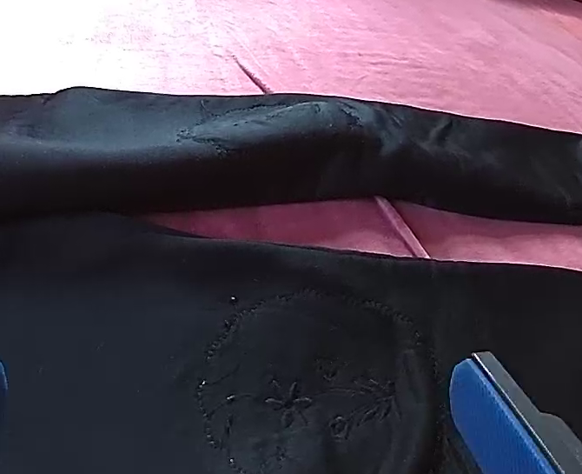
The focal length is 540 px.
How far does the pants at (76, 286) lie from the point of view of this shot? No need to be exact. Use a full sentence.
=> The estimated depth of the pants at (76, 286) from the camera is 0.30 metres.
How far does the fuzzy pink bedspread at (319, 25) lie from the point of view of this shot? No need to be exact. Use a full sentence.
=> The estimated depth of the fuzzy pink bedspread at (319, 25) from the camera is 0.68 metres.
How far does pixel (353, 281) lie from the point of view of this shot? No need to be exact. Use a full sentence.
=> The estimated depth of pixel (353, 281) from the camera is 0.33 metres.
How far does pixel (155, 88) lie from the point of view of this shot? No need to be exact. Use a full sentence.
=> The estimated depth of pixel (155, 88) from the camera is 0.49 metres.
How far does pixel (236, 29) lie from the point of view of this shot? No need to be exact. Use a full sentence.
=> The estimated depth of pixel (236, 29) from the camera is 0.63 metres.
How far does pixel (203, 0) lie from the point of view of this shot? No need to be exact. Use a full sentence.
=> The estimated depth of pixel (203, 0) from the camera is 0.70 metres.
